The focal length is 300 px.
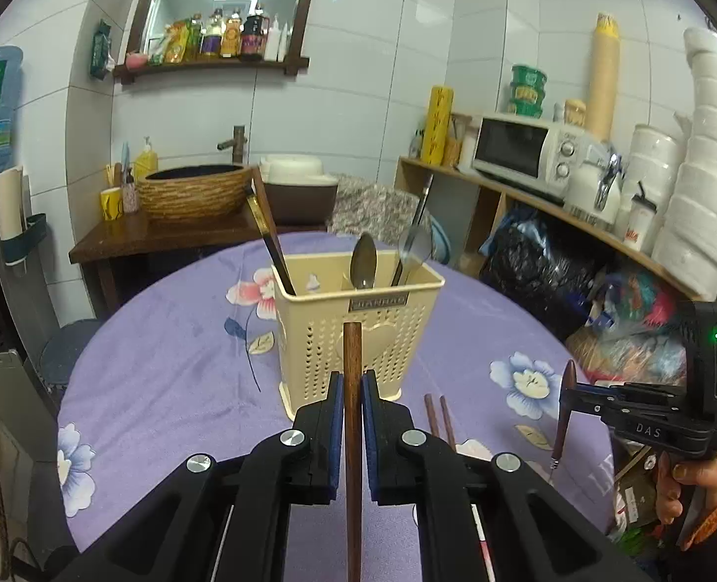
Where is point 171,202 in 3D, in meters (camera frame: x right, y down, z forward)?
(-0.502, -0.244, 0.684)

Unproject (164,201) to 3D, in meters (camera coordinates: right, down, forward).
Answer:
(-0.522, -0.250, 0.676)

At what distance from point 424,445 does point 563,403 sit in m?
0.21

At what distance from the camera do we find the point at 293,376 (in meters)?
0.25

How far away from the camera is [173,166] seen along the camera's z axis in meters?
0.96

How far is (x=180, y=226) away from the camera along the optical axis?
0.75m

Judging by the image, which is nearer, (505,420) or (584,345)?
(505,420)

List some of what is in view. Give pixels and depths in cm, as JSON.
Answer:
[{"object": "woven basin", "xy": [192, 191], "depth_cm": 68.7}, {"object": "purple flowered cloth", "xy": [180, 367], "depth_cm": 31.5}, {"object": "cream perforated utensil holder", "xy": [381, 341], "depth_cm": 26.7}, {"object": "microwave", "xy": [526, 152], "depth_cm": 83.1}, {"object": "metal spoon", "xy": [363, 268], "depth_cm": 26.3}, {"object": "brown wooden chopstick", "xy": [353, 465], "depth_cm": 10.6}]

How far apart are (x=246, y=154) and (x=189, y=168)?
249mm

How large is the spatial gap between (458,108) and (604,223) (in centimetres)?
90.3

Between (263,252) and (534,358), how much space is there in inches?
21.28

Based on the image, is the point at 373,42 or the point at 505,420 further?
the point at 373,42

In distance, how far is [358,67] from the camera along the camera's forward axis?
1.05 metres

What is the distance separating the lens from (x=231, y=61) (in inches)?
30.78

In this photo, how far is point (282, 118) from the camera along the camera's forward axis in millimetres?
1056

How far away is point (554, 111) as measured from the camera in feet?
2.79

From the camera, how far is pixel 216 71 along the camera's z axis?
840 mm

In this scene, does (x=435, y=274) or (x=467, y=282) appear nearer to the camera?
(x=435, y=274)
